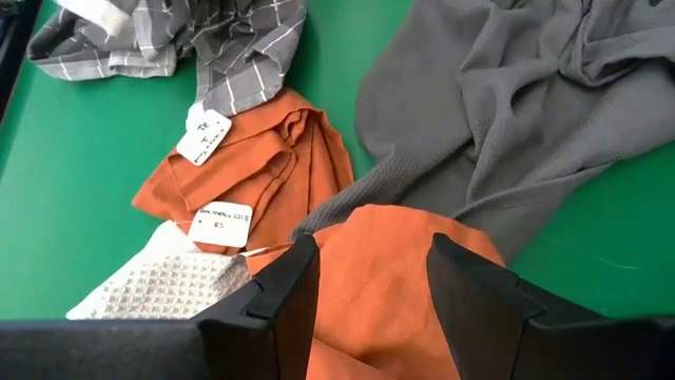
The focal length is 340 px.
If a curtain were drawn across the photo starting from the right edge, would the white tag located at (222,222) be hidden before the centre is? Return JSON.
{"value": "no"}
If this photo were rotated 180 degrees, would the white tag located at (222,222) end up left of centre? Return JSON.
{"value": "no"}
